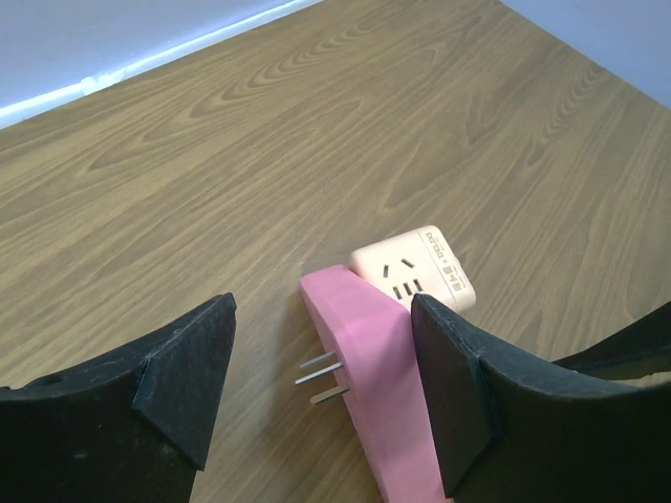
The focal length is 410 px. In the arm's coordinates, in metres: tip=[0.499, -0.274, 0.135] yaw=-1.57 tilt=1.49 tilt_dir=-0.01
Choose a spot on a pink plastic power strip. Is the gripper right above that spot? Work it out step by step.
Pink plastic power strip: pixel (362, 325)
Spot straight below the gripper: (290, 391)
Offset right in the picture ≈ 0.018 m
Offset up in the picture ≈ -0.002 m
Picture right, in the arm's axes = (cos(yaw), sin(yaw)) = (cos(-1.57), sin(-1.57)) = (0.001, -1.000)
Picture up, in the arm's axes = (-sin(yaw), cos(yaw)) = (1.000, 0.001)
Move = offset right × picture right + offset up × picture up = 0.018 × (0.001, -1.000) + (-0.002) × (1.000, 0.001) = (-0.002, -0.018) m
Goal = tip + move = (0.499, -0.274) + (-0.002, -0.018) = (0.497, -0.292) m
Distance to move = √((-0.002)² + (-0.018)²) = 0.018 m
Lined up (within 0.02 m)? 0.018 < 0.02, so yes
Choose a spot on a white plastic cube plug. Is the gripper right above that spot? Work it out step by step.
White plastic cube plug: pixel (413, 262)
Spot straight below the gripper: (290, 391)
Offset right in the picture ≈ 0.061 m
Offset up in the picture ≈ 0.060 m
Picture right, in the arm's axes = (cos(yaw), sin(yaw)) = (cos(-1.57), sin(-1.57)) = (0.001, -1.000)
Picture up, in the arm's axes = (-sin(yaw), cos(yaw)) = (1.000, 0.001)
Move = offset right × picture right + offset up × picture up = 0.061 × (0.001, -1.000) + 0.060 × (1.000, 0.001) = (0.060, -0.061) m
Goal = tip + move = (0.499, -0.274) + (0.060, -0.061) = (0.559, -0.335) m
Distance to move = √(0.060² + (-0.061)²) = 0.086 m
Lined up (within 0.02 m)? 0.086 ≥ 0.02, so no
